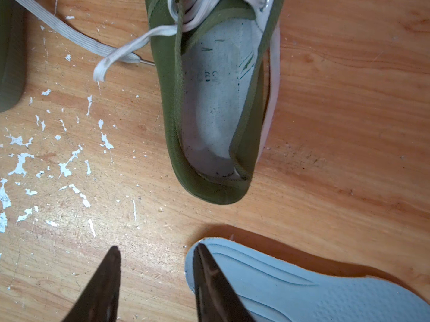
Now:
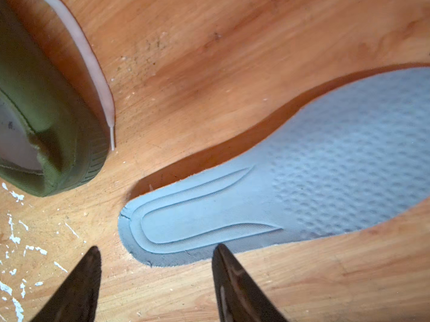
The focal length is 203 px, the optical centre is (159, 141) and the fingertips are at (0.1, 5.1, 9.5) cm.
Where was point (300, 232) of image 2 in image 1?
out of view
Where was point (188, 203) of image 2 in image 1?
[256, 272]
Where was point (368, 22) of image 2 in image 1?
[421, 261]
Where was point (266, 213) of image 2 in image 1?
[300, 318]
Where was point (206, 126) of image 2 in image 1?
[303, 234]
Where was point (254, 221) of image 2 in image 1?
[290, 317]
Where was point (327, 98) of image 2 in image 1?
[382, 283]
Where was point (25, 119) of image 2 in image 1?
[240, 141]
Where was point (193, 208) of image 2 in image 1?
[257, 278]
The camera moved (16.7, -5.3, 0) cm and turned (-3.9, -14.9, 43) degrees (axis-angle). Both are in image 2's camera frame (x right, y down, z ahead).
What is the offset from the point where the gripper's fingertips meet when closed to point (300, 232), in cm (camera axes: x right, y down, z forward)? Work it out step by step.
In image 1: out of view, so can't triangulate
Estimated depth ≈ 14.4 cm
Right of the camera ≈ 10.1 cm
Down from the camera ≈ 6.1 cm
Offset = (right, down, depth) - fingertips = (10.1, 6.1, 14.4) - (0.1, 5.1, 9.5) = (10.0, 1.0, 4.9) cm
Between the fingers? no
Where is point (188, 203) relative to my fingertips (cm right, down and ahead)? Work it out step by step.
In image 1: (256, 272)
Lens distortion: small
Corrected for the turn = (256, 272) rotated by (3.9, 14.9, -43) degrees = (402, 141)
Disparity in x = 402 - 188 = 214 px
Pixels from centre = 402 - 159 = 243 px
Depth = (focal length * move right - pixels from centre * move ahead) / disparity = (203 * 16.7 - 243 * 0) / 214 = (3390.1 - 0) / 214 = 3390.1 / 214 = 15.8 cm
Right of the camera ≈ 2.3 cm
Down from the camera ≈ 4.5 cm
Offset = (right, down, depth) - fingertips = (2.3, 4.5, 15.8) - (0.1, 5.1, 9.5) = (2.2, -0.6, 6.3) cm
Between the fingers? no
